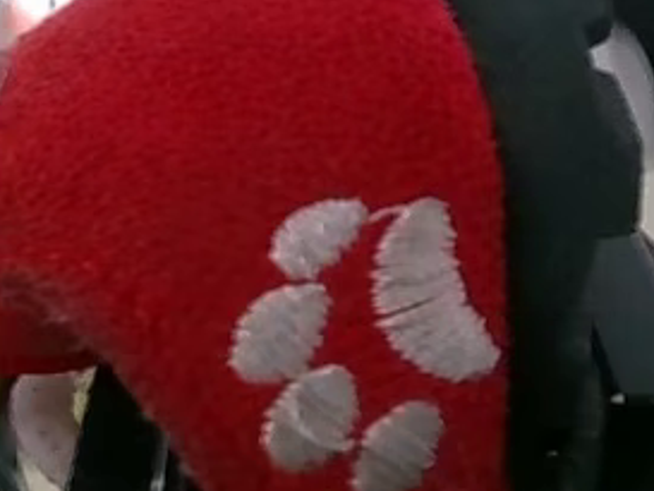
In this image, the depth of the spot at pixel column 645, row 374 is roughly six centimetres.
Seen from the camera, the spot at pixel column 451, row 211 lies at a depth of six centimetres.
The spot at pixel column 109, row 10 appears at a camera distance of six centimetres.
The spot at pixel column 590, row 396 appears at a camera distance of six centimetres.
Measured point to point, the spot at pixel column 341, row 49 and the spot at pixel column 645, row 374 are three centimetres apart.
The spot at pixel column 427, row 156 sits six centimetres from the camera.
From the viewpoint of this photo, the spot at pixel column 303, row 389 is six centimetres away.
